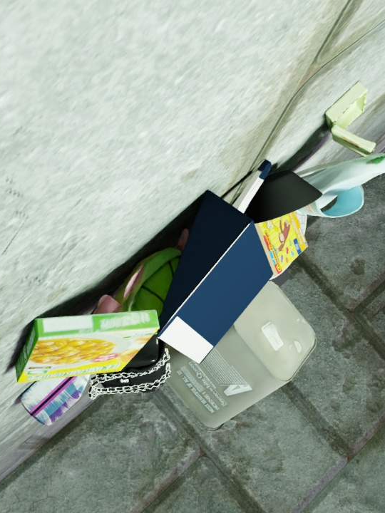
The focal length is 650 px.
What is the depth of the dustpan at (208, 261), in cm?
86.3
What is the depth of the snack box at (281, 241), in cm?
104.6
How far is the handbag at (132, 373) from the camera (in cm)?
108.4
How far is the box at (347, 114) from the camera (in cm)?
99.9
